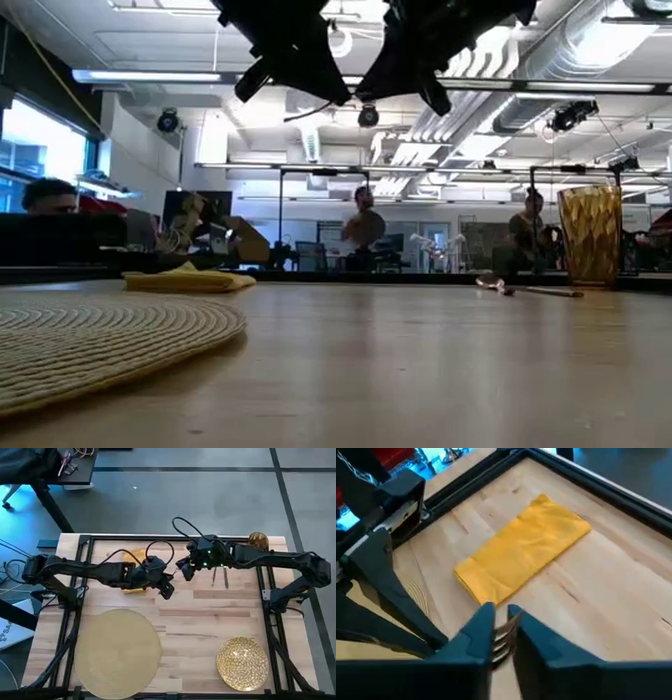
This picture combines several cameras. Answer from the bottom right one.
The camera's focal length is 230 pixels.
In this picture, how far from the camera is the mustard-yellow napkin at (526,553)?
[A] 403 millimetres
[B] 785 millimetres
Answer: A
longest dimension the mustard-yellow napkin at (526,553)
[A] 232 millimetres
[B] 165 millimetres
Answer: A
